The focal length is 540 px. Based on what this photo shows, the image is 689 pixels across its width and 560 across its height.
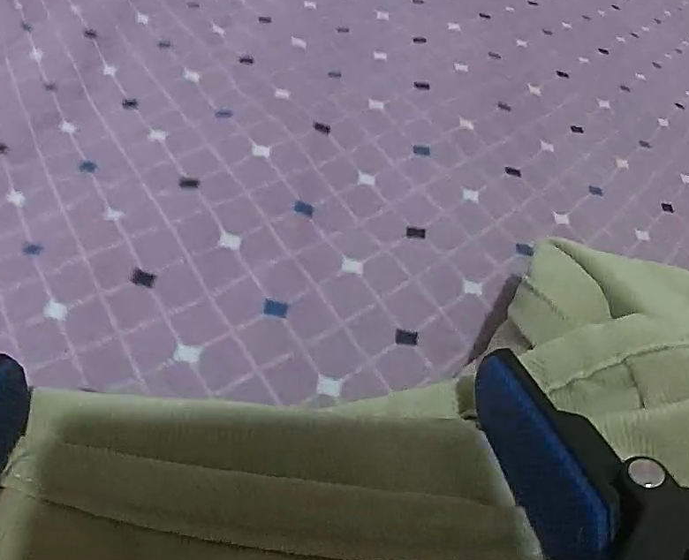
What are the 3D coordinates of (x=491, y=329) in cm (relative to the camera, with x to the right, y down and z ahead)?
(5.8, 2.0, 20.7)

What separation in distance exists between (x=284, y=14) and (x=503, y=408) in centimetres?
28.9

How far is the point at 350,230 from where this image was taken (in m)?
0.223

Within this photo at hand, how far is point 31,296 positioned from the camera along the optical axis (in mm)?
180

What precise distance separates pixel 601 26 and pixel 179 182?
14.86 inches

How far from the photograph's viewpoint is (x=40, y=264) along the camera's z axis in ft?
0.618

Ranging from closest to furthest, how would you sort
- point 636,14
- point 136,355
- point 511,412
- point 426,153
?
point 511,412
point 136,355
point 426,153
point 636,14

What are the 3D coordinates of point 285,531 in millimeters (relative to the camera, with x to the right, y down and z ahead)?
(-11, 59, 118)

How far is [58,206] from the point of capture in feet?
0.672

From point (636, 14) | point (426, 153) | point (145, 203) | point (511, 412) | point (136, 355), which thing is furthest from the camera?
point (636, 14)

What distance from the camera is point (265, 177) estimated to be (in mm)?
232

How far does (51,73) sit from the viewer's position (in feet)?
0.830

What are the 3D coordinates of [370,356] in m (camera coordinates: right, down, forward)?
(0.010, 0.027, 0.192)

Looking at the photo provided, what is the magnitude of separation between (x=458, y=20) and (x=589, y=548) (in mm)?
350

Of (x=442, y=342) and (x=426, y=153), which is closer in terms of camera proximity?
(x=442, y=342)

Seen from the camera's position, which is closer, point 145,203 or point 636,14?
point 145,203

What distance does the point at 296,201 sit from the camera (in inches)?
8.90

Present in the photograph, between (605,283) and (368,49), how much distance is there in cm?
19.9

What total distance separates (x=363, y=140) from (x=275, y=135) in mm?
42

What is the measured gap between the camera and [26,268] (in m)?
0.186

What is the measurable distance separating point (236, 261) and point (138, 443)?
3.61 inches

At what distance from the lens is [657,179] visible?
0.282m

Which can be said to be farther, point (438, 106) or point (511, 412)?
point (438, 106)
